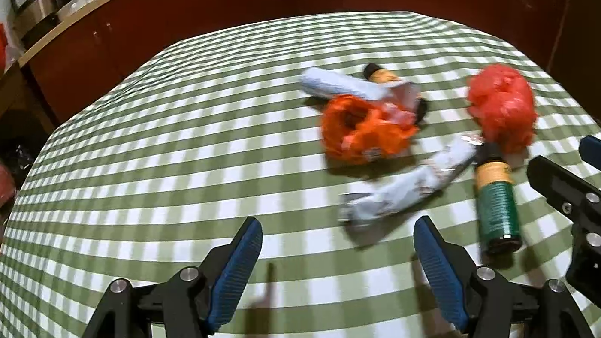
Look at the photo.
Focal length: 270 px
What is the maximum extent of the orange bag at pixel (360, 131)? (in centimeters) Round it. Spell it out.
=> Six centimetres.
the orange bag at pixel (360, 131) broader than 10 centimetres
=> No.
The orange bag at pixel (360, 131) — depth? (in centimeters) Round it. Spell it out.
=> Sixteen centimetres.
